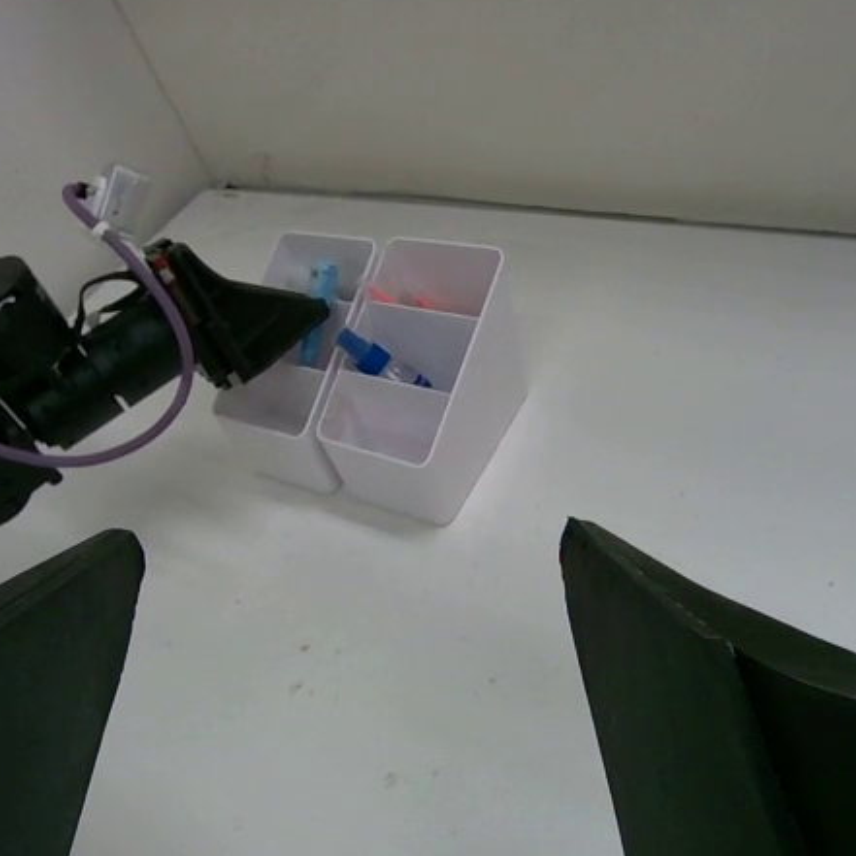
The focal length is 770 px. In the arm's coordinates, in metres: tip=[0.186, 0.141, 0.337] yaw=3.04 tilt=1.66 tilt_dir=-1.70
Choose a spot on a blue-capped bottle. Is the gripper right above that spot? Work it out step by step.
Blue-capped bottle: pixel (369, 358)
Going straight down, the gripper lands: below the image
Error right in the image ≈ -0.060 m
Error up in the image ≈ 0.332 m
Image right, in the arm's axes = (cos(yaw), sin(yaw)) = (cos(3.04), sin(3.04)) = (-0.995, 0.101)
Image up, in the arm's axes = (-sin(yaw), cos(yaw)) = (-0.101, -0.995)
Move = error right * image right + error up * image up = -0.060 * (-0.995, 0.101) + 0.332 * (-0.101, -0.995) = (0.026, -0.336) m
New position = tip + move = (0.186, 0.141) + (0.026, -0.336) = (0.212, -0.195) m
Distance to move = sqrt(0.026^2 + (-0.336)^2) = 0.337 m
Lined up (within 0.02 m)? 0.337 >= 0.02, so no
